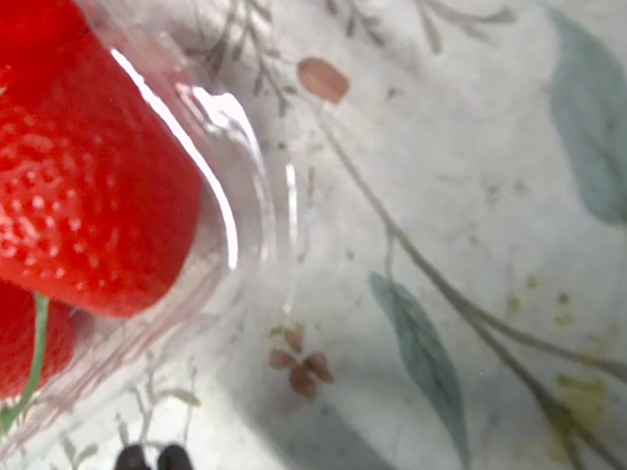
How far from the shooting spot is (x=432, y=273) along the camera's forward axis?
0.323 feet

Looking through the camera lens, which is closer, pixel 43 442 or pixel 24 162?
pixel 24 162

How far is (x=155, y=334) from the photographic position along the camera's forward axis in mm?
119

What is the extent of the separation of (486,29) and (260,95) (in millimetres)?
33

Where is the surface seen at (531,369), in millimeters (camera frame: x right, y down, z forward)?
(28, 16, 99)

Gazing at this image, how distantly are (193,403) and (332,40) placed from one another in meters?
0.07

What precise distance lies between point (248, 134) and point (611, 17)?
5.0 centimetres

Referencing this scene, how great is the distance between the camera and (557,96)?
87 mm

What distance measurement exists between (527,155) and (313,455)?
5.9 centimetres

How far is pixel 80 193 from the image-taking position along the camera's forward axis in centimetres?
7.7

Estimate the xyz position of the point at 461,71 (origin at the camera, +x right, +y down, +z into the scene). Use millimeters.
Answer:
(19, -21, 89)

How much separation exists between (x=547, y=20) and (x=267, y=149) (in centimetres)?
4.2

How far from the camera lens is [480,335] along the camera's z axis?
99 mm

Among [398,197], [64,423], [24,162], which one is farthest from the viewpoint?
[64,423]

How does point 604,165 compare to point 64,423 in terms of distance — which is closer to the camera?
point 604,165

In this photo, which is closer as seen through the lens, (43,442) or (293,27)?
(293,27)

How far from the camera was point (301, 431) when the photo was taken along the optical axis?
114 mm

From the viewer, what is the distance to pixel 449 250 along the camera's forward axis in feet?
0.32

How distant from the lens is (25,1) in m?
0.08

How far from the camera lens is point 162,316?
0.383 ft

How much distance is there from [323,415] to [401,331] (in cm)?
2.1

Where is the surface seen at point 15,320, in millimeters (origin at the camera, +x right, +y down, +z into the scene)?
(-52, 14, 101)

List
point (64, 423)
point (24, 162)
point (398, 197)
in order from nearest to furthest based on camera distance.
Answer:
point (24, 162)
point (398, 197)
point (64, 423)
